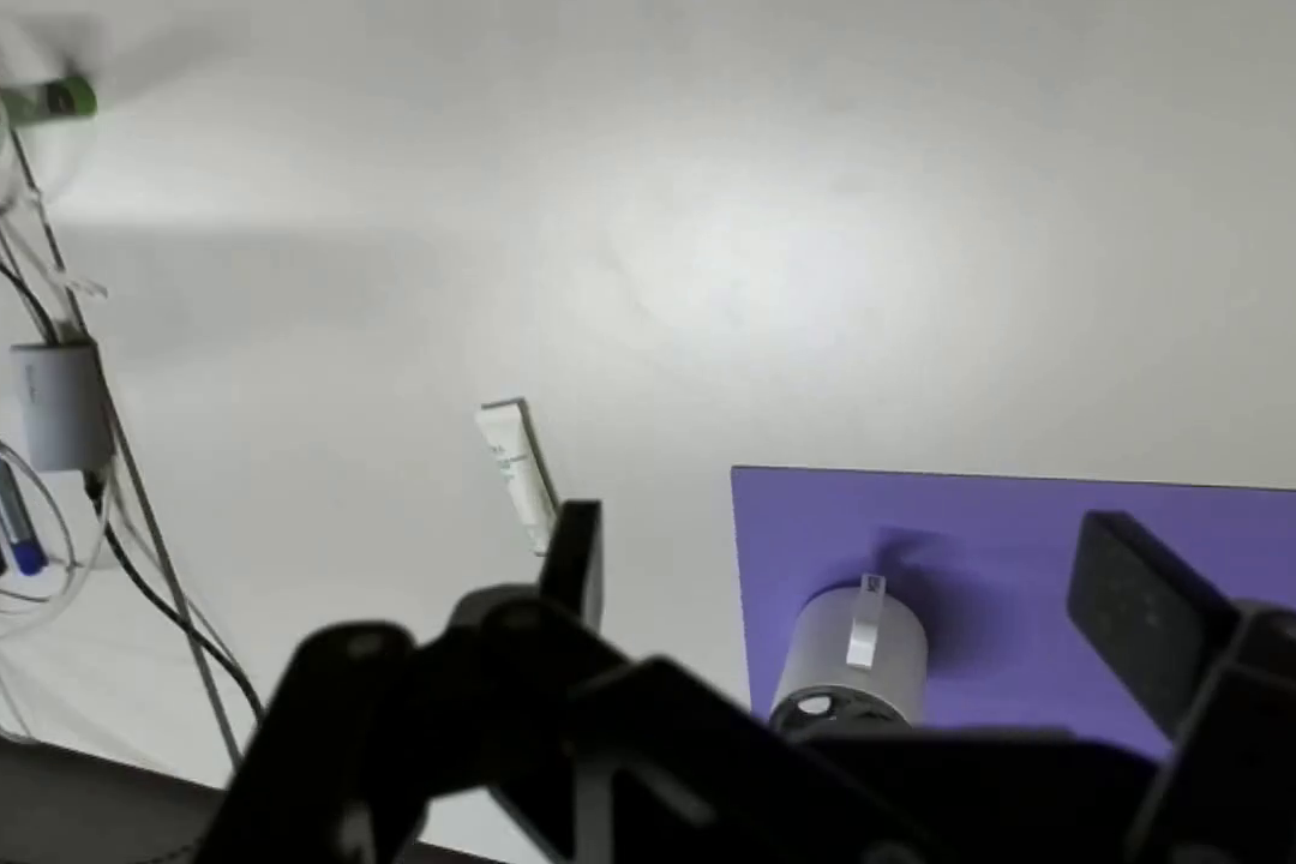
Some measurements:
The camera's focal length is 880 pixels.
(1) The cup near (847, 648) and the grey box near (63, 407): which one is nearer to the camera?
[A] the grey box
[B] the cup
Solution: B
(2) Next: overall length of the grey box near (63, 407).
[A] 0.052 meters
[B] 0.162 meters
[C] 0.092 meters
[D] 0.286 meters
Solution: C
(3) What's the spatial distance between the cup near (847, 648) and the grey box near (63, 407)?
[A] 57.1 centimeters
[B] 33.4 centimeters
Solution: A
